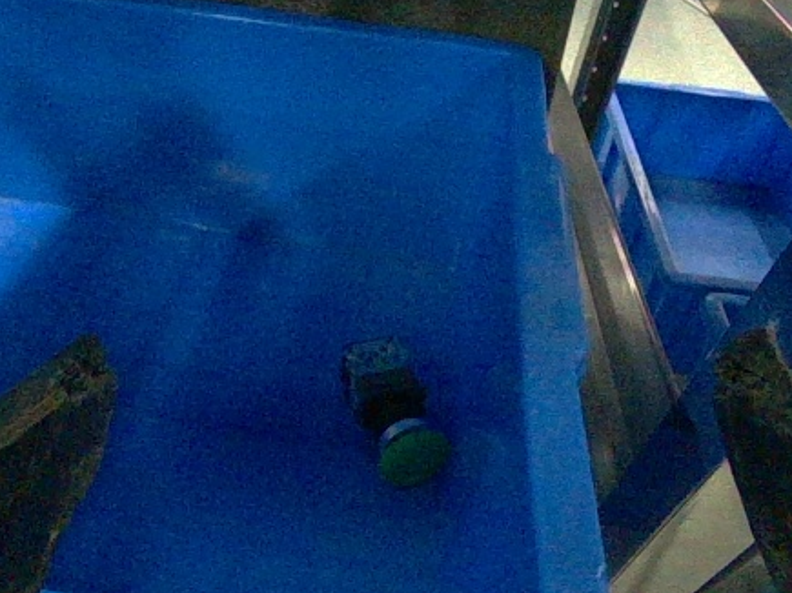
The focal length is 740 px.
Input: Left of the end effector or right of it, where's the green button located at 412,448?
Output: For the green button located at 412,448, it's right.
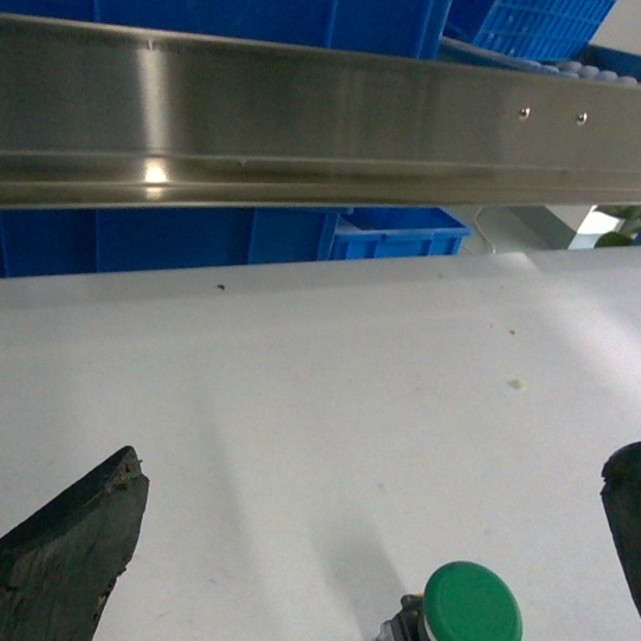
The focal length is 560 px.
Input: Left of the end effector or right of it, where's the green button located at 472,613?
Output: For the green button located at 472,613, it's right.
